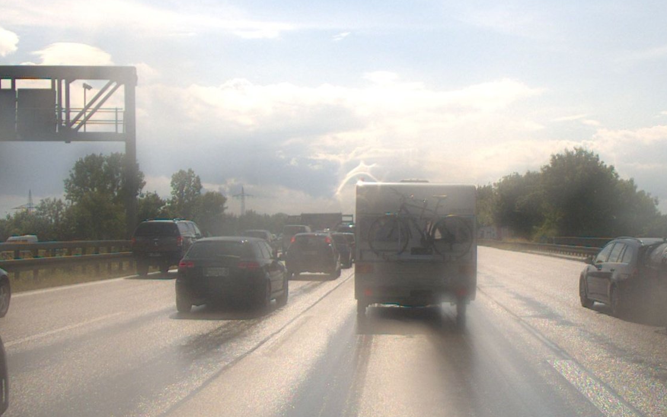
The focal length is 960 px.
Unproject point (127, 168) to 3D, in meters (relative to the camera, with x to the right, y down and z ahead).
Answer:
(-8.51, -1.56, 40.23)

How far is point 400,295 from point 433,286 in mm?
621

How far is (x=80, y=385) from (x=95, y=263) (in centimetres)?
2223

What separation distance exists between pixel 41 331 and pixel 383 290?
5571 mm

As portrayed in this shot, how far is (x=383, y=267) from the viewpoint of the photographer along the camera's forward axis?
1640 centimetres

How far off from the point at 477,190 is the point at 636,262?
10.5ft

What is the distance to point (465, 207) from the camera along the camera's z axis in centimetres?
1656

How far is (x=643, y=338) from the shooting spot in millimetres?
13452

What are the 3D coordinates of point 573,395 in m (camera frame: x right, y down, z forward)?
(2.25, 1.68, 8.85)

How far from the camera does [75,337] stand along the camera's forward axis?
45.9 ft

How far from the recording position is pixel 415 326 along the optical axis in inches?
631

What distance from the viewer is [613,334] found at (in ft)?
46.3

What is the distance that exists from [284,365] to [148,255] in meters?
21.7

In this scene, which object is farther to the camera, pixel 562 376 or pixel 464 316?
pixel 464 316

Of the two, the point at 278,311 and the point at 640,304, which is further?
the point at 278,311

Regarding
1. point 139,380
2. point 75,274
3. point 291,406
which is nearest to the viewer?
point 291,406

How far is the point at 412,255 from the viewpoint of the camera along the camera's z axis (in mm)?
16009

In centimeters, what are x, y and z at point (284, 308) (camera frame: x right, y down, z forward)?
(-98, 191, 1915)

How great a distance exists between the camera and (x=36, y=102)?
41.4m

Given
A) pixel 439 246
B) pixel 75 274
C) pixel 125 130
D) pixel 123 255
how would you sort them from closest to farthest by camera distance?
pixel 439 246 < pixel 75 274 < pixel 123 255 < pixel 125 130

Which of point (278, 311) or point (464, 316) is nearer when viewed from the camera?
point (464, 316)

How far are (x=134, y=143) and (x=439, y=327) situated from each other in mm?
26085

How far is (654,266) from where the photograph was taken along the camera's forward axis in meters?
15.7
